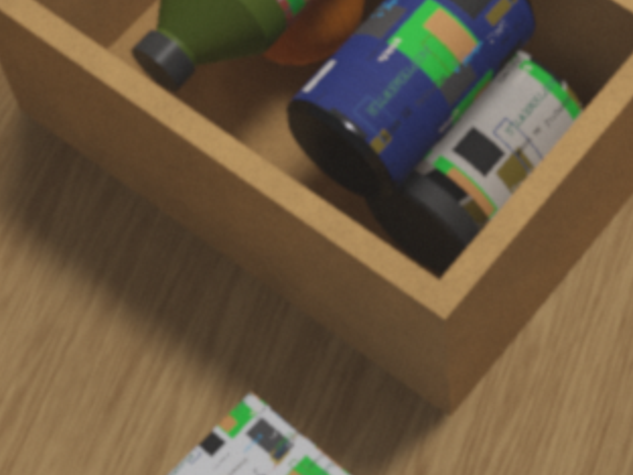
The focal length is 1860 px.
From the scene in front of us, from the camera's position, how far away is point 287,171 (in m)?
1.011

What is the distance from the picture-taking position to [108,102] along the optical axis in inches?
36.51

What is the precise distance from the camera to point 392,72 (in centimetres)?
87.8

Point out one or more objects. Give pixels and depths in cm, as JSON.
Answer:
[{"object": "can", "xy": [410, 70], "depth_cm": 87.9}]

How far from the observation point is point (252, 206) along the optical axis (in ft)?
2.946

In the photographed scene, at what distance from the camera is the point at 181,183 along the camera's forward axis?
0.948 meters

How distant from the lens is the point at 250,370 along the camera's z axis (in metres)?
0.963
